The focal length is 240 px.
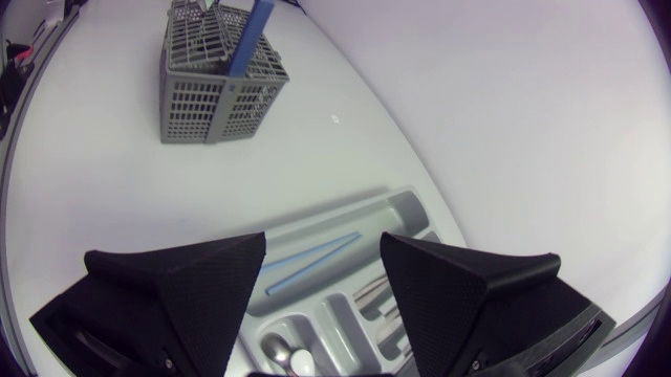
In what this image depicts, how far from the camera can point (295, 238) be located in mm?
281

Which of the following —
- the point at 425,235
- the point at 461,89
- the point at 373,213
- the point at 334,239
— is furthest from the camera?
the point at 461,89

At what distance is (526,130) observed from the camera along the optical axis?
428 mm

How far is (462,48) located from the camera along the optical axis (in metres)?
0.505

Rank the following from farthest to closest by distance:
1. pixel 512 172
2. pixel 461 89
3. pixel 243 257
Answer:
pixel 461 89, pixel 512 172, pixel 243 257

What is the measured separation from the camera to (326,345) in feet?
0.655

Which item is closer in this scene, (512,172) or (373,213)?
(373,213)

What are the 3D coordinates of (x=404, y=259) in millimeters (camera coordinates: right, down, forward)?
(30, 32, 84)

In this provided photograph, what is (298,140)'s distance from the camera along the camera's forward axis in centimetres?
40.4

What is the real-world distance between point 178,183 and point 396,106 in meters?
0.639

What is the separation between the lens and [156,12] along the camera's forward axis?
379mm

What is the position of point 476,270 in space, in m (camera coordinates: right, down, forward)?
(0.037, 0.023, 0.046)

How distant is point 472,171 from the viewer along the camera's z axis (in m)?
0.557

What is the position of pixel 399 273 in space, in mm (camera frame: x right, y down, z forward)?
(30, 39, 87)

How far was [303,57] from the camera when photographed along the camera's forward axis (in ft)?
1.981

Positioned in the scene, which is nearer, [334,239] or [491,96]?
[334,239]

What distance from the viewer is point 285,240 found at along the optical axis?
0.274 meters

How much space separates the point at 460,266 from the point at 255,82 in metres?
0.252

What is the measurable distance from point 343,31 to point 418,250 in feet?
2.996

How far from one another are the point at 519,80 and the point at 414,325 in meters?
0.644

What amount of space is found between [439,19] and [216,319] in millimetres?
778

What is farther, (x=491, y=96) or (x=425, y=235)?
(x=491, y=96)

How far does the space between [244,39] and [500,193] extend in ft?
2.113
